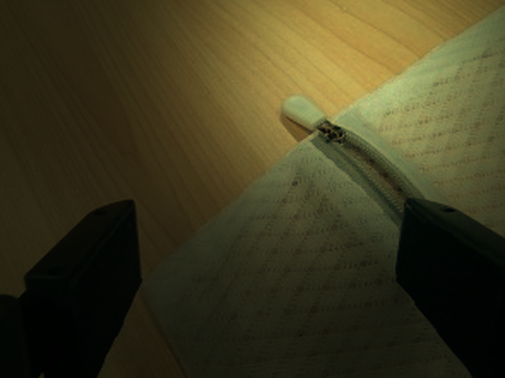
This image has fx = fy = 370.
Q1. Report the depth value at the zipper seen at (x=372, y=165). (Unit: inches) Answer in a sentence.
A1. The zipper seen at (x=372, y=165) is at a depth of 4.9 inches.

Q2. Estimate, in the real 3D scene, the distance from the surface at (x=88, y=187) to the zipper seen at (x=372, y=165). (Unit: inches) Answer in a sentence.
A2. The direct distance between the surface at (x=88, y=187) and the zipper seen at (x=372, y=165) works out to 4.0 inches.

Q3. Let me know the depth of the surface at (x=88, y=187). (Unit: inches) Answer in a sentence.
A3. From where the picture was taken, the surface at (x=88, y=187) is about 5.3 inches away.

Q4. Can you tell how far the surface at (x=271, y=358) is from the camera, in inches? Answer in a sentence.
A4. The distance from the camera to the surface at (x=271, y=358) comes out to 4.3 inches.

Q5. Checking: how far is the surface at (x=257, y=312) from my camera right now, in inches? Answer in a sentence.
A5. The depth of the surface at (x=257, y=312) is 4.5 inches.

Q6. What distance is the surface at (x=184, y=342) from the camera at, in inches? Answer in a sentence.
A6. The camera is separated from the surface at (x=184, y=342) by 4.4 inches.

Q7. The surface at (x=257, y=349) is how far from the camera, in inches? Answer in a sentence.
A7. The distance from the camera to the surface at (x=257, y=349) is 4.3 inches.

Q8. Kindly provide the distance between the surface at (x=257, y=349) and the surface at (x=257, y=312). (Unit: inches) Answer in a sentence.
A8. distance from the surface at (x=257, y=349) to the surface at (x=257, y=312) is roughly 0.4 inches

